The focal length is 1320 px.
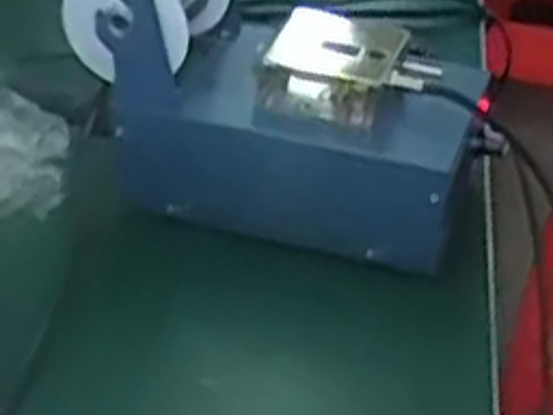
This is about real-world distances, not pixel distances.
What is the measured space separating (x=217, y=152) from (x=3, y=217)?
127 mm

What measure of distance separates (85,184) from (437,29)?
14.30 inches

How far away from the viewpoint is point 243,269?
0.693 m

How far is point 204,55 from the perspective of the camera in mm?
722

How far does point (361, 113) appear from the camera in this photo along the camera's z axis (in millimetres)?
669

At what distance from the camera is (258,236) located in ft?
2.250

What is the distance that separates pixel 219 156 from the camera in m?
0.671

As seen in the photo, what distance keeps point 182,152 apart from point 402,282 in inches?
5.13

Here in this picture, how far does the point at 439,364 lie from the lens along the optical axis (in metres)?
0.676

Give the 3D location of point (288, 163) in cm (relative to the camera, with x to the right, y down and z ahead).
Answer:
(0.6, -2.2, 66.0)

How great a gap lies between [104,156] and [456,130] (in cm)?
18.2

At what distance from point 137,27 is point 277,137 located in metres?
0.088

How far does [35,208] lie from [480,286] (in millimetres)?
239

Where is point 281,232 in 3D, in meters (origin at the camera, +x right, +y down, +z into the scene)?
(0.003, 0.013, 0.681)

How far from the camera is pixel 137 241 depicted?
0.700 m

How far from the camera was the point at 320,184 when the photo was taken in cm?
66.2

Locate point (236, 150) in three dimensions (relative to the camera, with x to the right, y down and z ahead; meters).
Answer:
(-0.020, -0.029, 0.666)

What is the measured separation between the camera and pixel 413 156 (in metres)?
0.648
